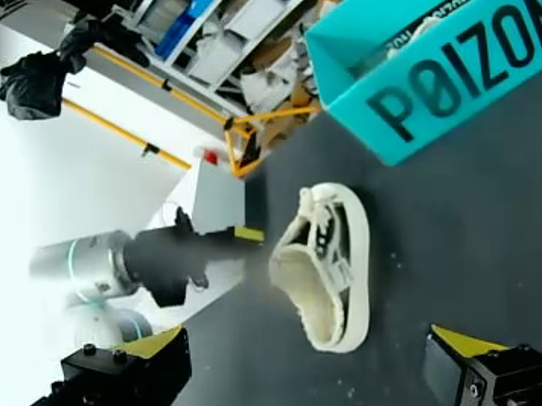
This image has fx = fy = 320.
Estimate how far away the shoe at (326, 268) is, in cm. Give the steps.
Physical size ≈ 13.8 cm
Edge pixels: (268, 268), (369, 268)
Size in pixels = 369 - 268 = 101 px
Depth = focal length × physical size / size in pixels = 320 × 13.8 / 101 = 43.7 cm
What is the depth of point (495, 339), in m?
0.279
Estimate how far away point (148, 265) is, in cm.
38.5
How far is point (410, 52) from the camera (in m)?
0.326
